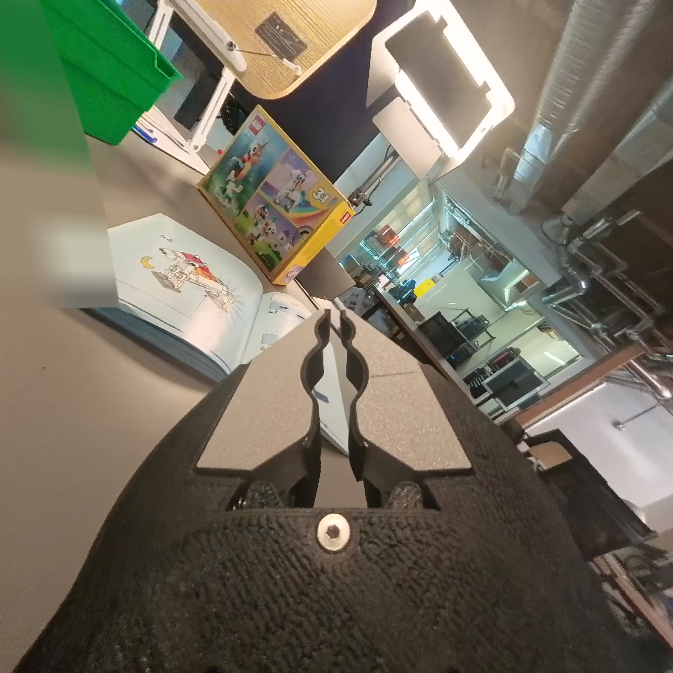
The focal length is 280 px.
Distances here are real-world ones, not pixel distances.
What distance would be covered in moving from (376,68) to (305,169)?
12.45 inches

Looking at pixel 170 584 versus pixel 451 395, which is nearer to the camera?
pixel 170 584

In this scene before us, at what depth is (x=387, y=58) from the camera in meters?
0.48

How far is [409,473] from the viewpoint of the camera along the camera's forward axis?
64 millimetres

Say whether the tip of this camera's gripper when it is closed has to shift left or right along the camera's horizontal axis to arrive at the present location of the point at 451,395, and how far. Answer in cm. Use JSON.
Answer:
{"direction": "right", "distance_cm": 3.4}

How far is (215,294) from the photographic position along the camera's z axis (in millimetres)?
227

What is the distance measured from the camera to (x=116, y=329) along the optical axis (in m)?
0.15

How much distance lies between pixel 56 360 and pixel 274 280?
275 mm

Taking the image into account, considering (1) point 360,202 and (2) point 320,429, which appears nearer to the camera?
(2) point 320,429

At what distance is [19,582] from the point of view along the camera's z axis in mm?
78

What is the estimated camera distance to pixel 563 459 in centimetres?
203.5

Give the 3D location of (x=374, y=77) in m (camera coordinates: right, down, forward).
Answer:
(0.069, -0.477, 0.520)

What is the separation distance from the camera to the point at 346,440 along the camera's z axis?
0.25 m

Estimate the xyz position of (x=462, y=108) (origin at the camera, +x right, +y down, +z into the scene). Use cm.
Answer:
(18.5, -33.6, 41.5)

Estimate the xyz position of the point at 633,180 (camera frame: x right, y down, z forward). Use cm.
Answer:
(252.7, -132.7, 240.5)

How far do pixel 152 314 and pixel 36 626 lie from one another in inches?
5.11

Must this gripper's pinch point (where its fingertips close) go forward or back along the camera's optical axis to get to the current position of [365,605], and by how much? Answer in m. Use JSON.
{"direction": "back", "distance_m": 0.111}

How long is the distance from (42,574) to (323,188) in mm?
375

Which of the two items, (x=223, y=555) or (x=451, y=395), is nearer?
(x=223, y=555)

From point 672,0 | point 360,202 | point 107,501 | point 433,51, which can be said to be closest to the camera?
point 107,501

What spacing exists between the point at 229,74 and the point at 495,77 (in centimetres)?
38.9

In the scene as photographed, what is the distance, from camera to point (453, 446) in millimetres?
69

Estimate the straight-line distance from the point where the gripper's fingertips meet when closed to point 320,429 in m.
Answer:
0.11

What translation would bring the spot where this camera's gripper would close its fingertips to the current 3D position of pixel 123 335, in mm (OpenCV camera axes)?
(-117, 13, 2)

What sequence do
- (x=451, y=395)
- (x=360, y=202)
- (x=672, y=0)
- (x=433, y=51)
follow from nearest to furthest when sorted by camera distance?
(x=451, y=395) → (x=433, y=51) → (x=360, y=202) → (x=672, y=0)

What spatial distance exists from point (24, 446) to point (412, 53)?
0.57m

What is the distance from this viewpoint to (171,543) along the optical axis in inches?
1.93
